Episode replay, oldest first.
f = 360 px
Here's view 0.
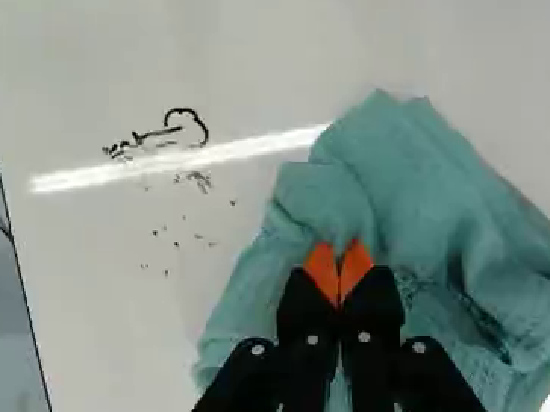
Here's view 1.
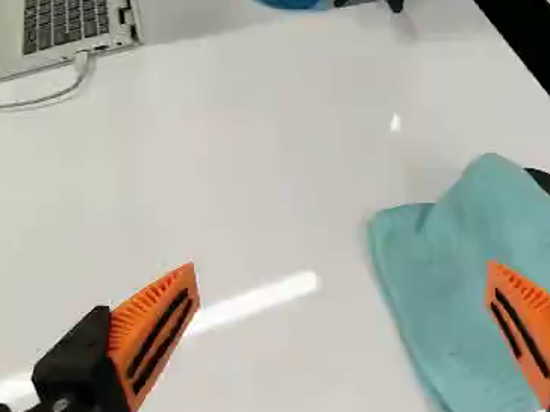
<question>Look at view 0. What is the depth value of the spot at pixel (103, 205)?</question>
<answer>approx. 24.1 cm</answer>
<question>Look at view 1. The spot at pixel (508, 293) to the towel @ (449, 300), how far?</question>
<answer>approx. 14.8 cm</answer>
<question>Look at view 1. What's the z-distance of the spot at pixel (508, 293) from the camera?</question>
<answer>approx. 14.1 cm</answer>
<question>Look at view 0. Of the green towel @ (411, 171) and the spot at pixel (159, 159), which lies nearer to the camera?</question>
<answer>the green towel @ (411, 171)</answer>
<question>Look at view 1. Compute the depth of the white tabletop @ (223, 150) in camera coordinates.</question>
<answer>approx. 39.4 cm</answer>
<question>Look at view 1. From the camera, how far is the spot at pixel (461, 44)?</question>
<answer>approx. 40.5 cm</answer>
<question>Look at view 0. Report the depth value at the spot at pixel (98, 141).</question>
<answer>approx. 24.0 cm</answer>
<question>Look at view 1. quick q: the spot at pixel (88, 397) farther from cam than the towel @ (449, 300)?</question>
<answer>nope</answer>
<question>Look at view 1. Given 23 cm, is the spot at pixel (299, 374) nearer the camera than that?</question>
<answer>nope</answer>
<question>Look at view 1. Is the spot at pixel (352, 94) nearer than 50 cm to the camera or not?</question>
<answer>yep</answer>
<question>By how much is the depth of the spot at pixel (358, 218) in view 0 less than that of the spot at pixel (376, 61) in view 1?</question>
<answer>22.5 cm</answer>
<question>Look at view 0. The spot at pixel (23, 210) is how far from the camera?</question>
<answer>approx. 24.9 cm</answer>
